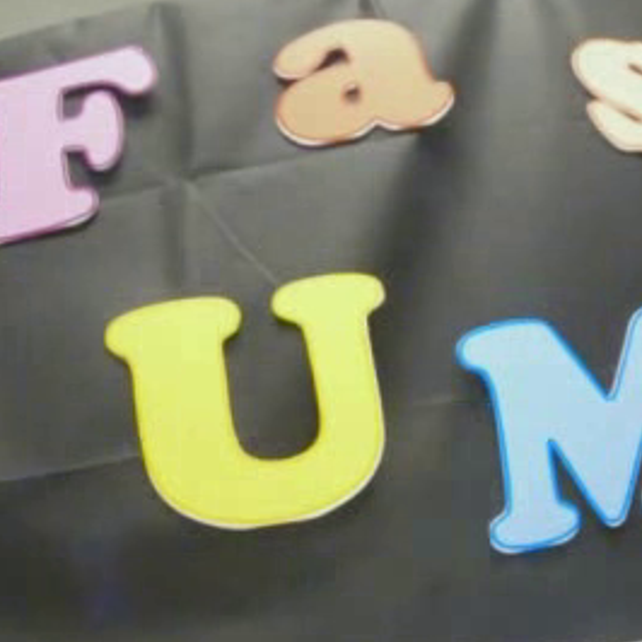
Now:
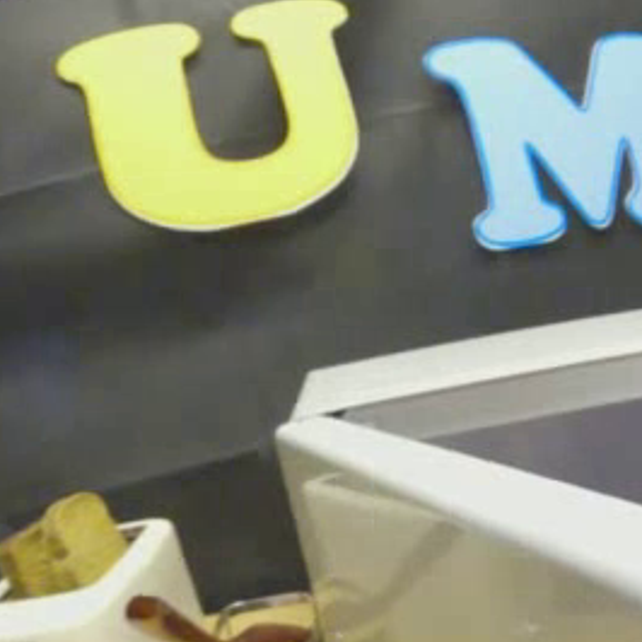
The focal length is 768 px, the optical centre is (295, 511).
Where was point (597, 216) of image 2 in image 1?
[612, 513]
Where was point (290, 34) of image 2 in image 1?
[327, 317]
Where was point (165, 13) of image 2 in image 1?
[210, 276]
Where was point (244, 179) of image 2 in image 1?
[275, 478]
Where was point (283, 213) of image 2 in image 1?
[310, 516]
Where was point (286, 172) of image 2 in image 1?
[314, 473]
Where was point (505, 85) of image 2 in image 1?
[534, 376]
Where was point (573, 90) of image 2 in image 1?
[602, 375]
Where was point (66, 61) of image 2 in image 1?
[113, 331]
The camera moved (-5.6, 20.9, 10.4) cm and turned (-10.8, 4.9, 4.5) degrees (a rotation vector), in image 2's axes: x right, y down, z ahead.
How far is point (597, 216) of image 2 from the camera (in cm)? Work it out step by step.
Match in image 1: (612, 513)
Lens distortion: too large to triangulate
Depth by eye ≈ 85.7 cm
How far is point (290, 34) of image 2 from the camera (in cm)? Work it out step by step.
Match in image 1: (327, 317)
Lens distortion: too large to triangulate
Depth by eye ≈ 79.3 cm
